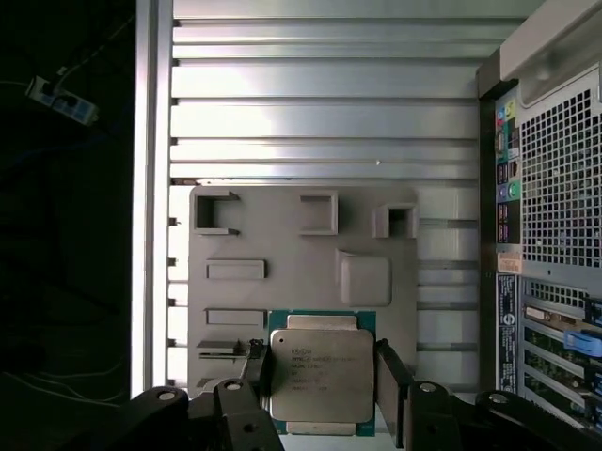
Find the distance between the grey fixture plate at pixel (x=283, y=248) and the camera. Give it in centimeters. Maybe 35.6 cm.
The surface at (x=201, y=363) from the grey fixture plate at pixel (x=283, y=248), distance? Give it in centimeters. The distance is about 13.5 cm.
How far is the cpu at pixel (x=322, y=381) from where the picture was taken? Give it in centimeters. Roughly 14.9 cm from the viewpoint.
